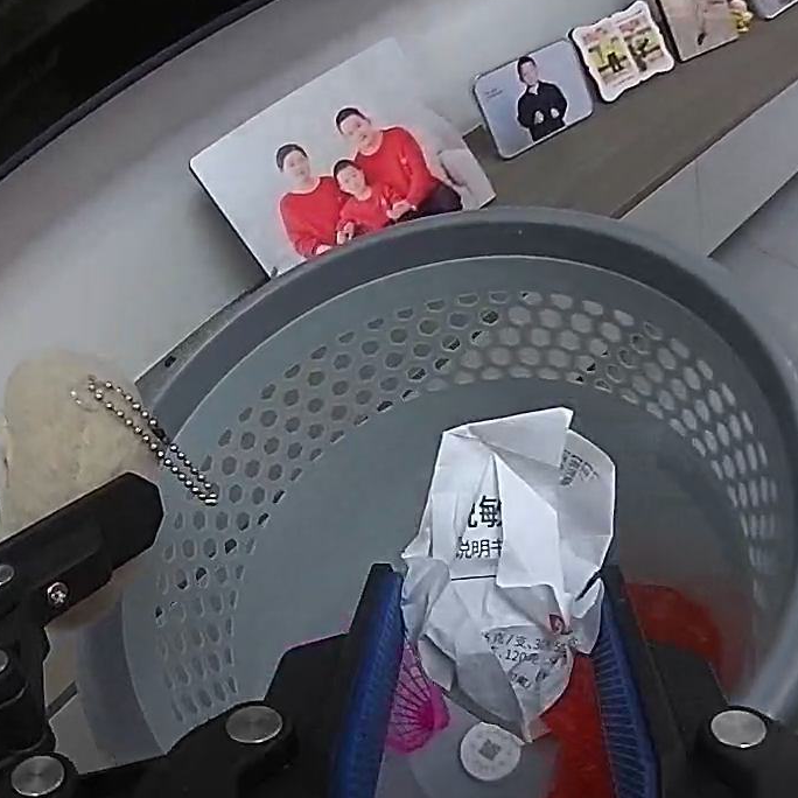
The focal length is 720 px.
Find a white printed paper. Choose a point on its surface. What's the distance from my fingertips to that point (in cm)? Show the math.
Where the fingertips would meet: at (500, 624), depth ~ 12.9 cm
White printed paper: at (504, 592), depth ~ 10.2 cm
Ahead = object depth - fingertip depth = 10.2 - 12.9 = -2.7 cm
Right of the fingertips ~ 0.0 cm
Down from the fingertips ~ -1.3 cm
Straight-line distance = sqrt(ahead**2 + right**2 + down**2) = sqrt((-2.7)**2 + 0.0**2 + (-1.3)**2) = 3.0 cm
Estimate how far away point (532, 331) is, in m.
0.32
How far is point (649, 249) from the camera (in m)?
0.26
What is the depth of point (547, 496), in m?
0.11
